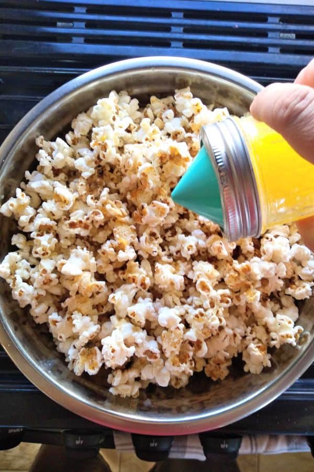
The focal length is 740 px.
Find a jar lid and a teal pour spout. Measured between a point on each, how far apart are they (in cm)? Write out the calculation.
Jar lid: pixel (233, 178), depth ~ 45.6 cm
Teal pour spout: pixel (200, 189), depth ~ 48.1 cm
Offset across the image ~ 2.0 cm
Depth offset = 48.1 - 45.6 = 2.5 cm
Distance = sqrt(offset across the image**2 + depth offset**2) = sqrt(2.0**2 + 2.5**2) = 3.2 cm
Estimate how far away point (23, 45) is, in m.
0.631
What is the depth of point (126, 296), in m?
0.557
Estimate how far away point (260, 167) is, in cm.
46.3
